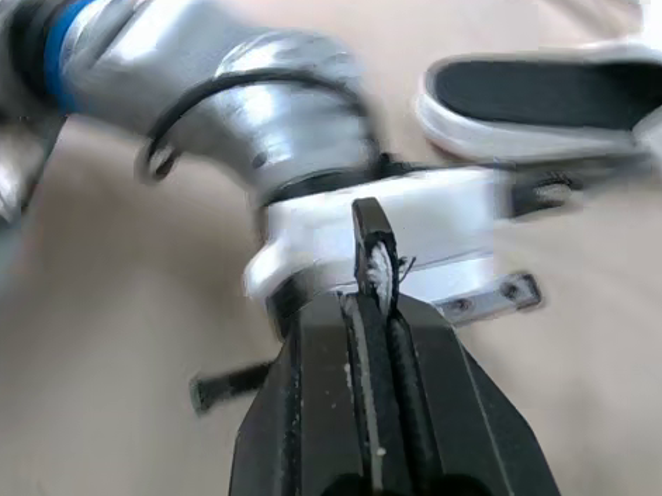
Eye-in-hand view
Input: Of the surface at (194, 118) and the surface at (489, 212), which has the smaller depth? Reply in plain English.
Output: Of the surface at (194, 118) and the surface at (489, 212), nearest the camera position is the surface at (489, 212).
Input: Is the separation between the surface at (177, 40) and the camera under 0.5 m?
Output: Yes.
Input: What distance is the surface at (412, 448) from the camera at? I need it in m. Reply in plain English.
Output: The camera sees the surface at (412, 448) at a depth of 0.061 m.
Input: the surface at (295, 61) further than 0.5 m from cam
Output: No.
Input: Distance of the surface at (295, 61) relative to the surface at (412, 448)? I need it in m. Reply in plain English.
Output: Straight-line distance, the surface at (412, 448) to the surface at (295, 61): 0.167 m.
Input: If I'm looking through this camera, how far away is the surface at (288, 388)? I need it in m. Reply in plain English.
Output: The surface at (288, 388) appears at a camera distance of 0.066 m.
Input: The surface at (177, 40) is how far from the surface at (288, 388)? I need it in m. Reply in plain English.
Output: The estimated distance from the surface at (177, 40) to the surface at (288, 388) is 0.179 m.
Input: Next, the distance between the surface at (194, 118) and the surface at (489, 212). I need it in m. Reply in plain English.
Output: From the surface at (194, 118) to the surface at (489, 212) it is 0.111 m.
